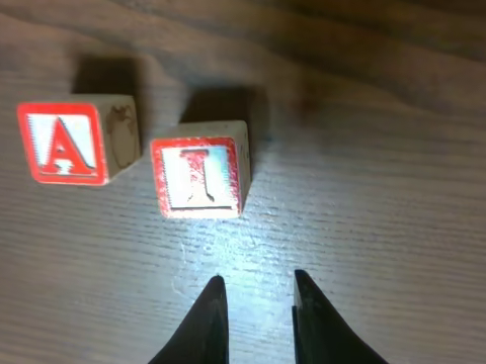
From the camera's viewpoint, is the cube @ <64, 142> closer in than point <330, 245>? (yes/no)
Yes.
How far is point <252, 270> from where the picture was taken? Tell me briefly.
Point <252, 270> lies at roughly 0.158 meters from the camera.
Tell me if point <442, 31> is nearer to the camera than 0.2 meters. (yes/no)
Yes.
